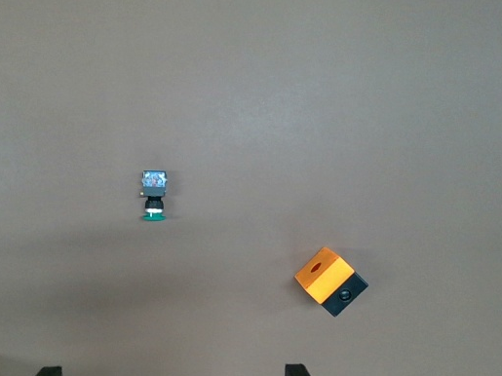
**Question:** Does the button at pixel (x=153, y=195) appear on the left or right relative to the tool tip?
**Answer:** left

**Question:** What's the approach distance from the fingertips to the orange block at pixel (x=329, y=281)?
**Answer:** ~390 millimetres

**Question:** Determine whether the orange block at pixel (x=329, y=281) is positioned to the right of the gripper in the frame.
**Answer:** yes

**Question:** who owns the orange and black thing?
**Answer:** i can't tell who owns it from the photo.

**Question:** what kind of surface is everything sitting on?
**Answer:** it's all on a plain, smooth greyish surface.

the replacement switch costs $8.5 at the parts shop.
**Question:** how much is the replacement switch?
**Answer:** it's $8.5

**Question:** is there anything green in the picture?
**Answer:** yes, there's a small part with a green end.

